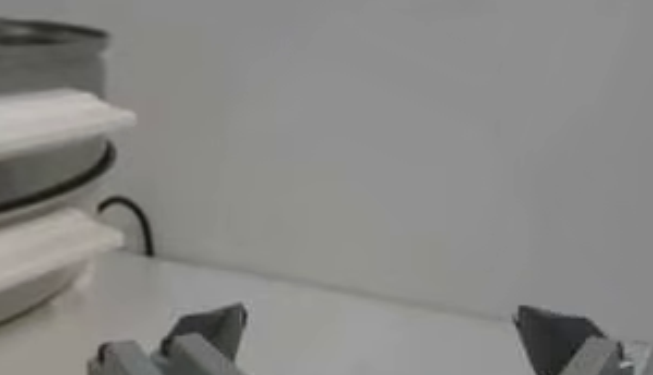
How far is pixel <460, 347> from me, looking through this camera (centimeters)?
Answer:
That's 53.6 cm.
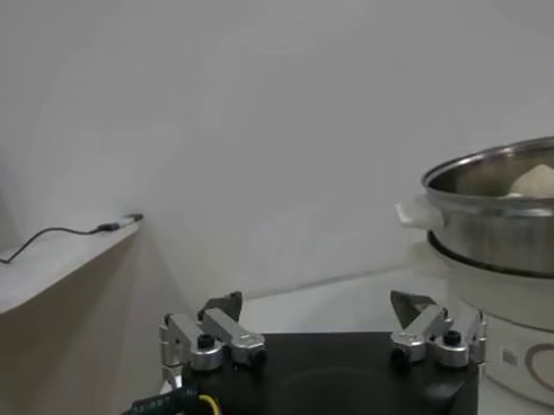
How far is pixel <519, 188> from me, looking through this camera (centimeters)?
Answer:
That's 44.9 cm.
